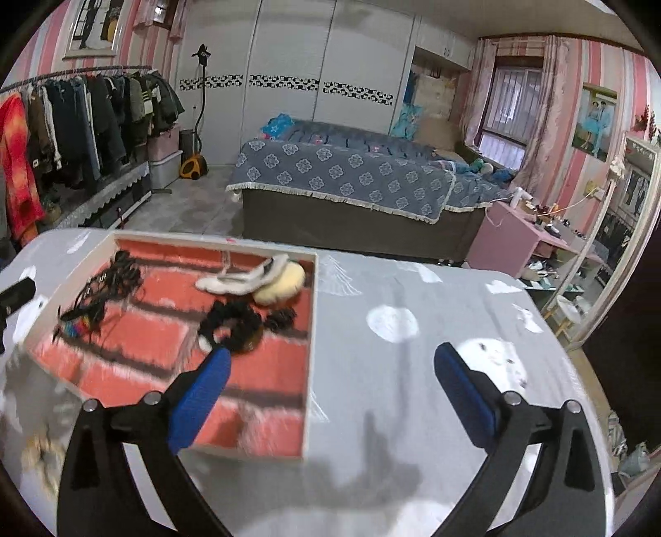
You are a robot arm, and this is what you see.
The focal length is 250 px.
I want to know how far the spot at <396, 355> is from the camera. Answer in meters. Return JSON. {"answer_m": 0.246}
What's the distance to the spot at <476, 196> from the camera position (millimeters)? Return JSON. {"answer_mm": 1489}
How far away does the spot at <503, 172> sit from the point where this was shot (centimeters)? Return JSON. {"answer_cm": 209.1}
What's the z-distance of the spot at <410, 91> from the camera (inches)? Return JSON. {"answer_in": 106.4}
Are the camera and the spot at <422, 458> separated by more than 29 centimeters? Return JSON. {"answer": false}
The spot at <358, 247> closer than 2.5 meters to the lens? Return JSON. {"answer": true}
